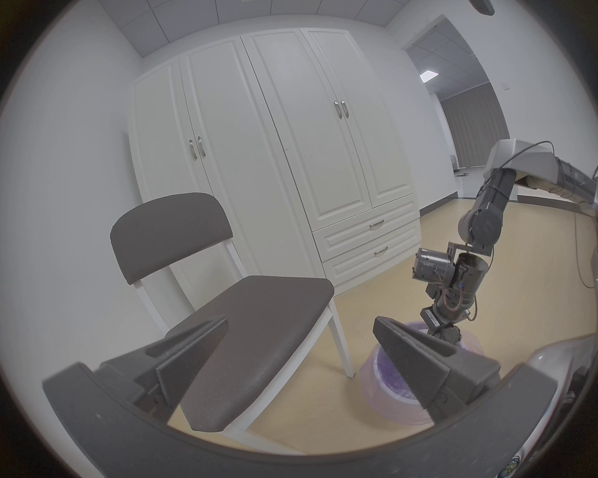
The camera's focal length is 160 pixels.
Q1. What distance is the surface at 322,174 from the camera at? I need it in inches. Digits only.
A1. 31.4

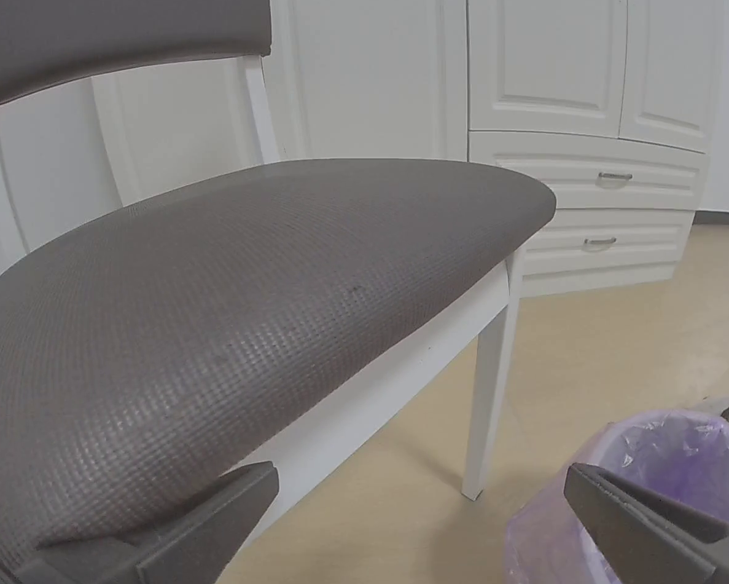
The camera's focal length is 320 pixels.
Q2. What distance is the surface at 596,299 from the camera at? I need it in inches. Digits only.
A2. 30.2

